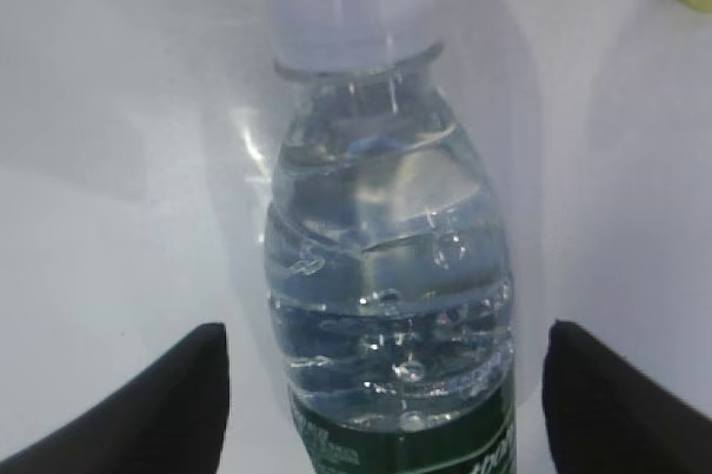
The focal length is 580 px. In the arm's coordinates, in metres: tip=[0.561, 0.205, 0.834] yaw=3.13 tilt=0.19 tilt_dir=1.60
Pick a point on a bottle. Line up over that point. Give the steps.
Bottle: pixel (391, 279)
Where the gripper would land: (389, 363)
Error right in the picture ≈ 0.001 m
Error up in the picture ≈ 0.016 m
Picture right, in the arm's axes = (cos(yaw), sin(yaw)) = (cos(3.13), sin(3.13)) = (-1.000, 0.012)
Picture up, in the arm's axes = (-sin(yaw), cos(yaw)) = (-0.012, -1.000)
Move = error right × picture right + error up × picture up = 0.001 × (-1.000, 0.012) + 0.016 × (-0.012, -1.000) = (-0.001, -0.016) m
Target = tip + move = (0.561, 0.205) + (-0.001, -0.016) = (0.560, 0.189) m
Distance to move = √((-0.001)² + (-0.016)²) = 0.016 m
Lined up before moving (within 0.02 m)? 0.016 < 0.02, so yes
